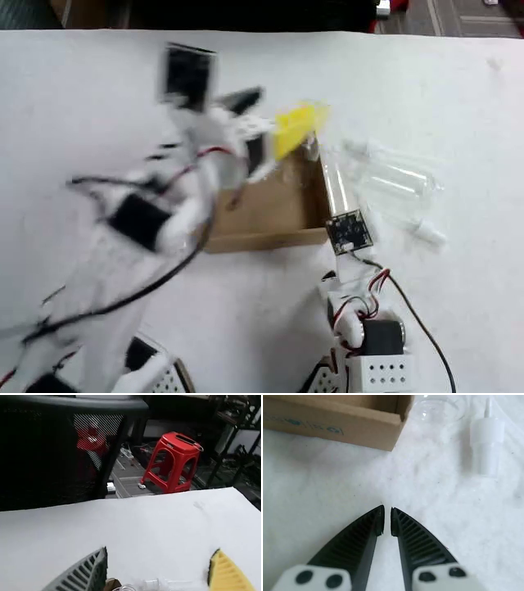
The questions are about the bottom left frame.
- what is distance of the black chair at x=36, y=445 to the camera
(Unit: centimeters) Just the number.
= 48.3
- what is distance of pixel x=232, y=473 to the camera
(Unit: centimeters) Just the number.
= 223.8
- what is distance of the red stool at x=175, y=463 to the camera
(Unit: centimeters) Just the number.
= 160.2
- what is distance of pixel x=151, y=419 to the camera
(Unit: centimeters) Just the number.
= 220.3
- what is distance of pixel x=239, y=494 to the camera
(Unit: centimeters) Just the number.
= 67.1
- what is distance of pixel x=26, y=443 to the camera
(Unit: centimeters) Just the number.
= 47.2
